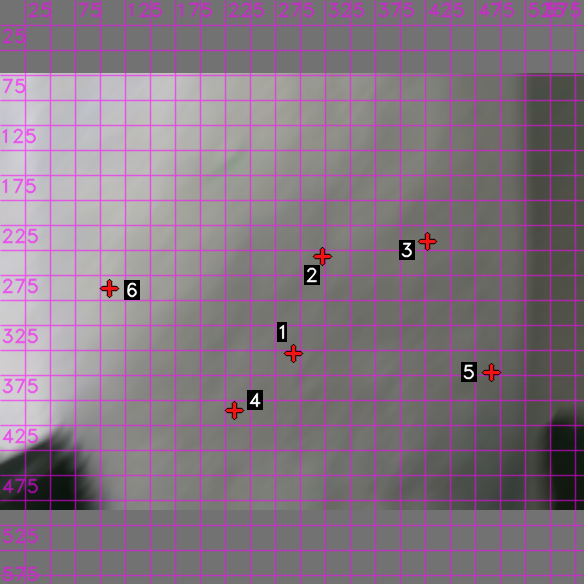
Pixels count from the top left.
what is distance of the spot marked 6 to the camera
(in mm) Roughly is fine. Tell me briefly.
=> 122 millimeters.
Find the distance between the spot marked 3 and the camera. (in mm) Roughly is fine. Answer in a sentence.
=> It's roughly 116 millimeters from the lens.
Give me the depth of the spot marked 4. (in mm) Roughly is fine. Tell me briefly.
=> Somewhere near 118 millimeters.
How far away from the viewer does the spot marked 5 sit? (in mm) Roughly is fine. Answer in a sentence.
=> The depth is 122 millimeters.
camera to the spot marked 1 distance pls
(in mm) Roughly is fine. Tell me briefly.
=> Looks like 117 millimeters.
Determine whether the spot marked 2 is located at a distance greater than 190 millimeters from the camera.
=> nope
